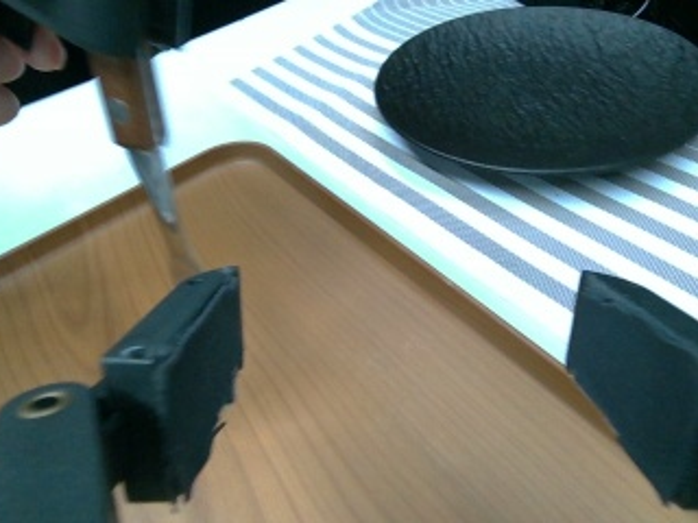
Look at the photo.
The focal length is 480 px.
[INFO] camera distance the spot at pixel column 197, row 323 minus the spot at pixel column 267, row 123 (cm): -28
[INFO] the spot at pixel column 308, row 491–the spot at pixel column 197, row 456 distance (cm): 11
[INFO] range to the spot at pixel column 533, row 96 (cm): 31
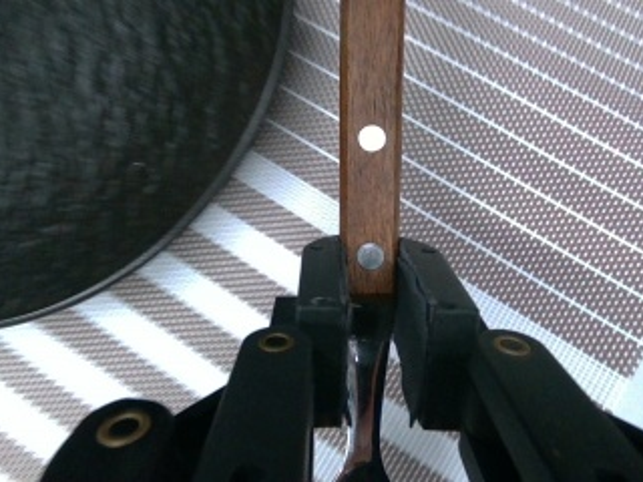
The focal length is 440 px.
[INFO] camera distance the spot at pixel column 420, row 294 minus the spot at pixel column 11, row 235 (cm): -7
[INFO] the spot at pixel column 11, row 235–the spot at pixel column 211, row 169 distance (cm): 7
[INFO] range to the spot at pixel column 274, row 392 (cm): 6
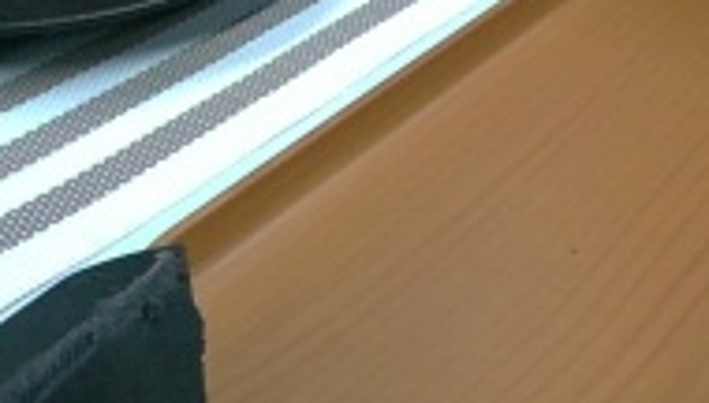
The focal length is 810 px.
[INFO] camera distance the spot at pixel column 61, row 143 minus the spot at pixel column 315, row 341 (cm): 5
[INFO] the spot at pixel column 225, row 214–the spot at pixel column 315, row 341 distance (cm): 4
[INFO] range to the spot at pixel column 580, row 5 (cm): 26
